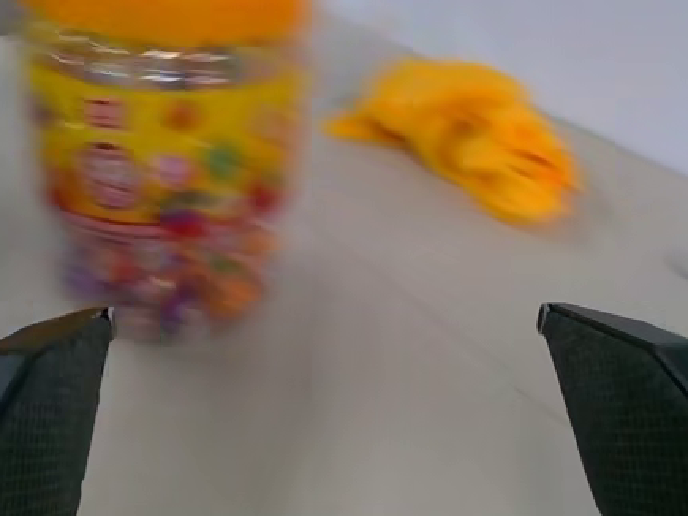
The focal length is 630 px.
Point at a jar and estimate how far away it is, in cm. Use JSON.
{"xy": [162, 117], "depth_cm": 27.4}
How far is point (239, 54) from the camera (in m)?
0.27
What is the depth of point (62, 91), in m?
0.27
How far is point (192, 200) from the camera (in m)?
0.30
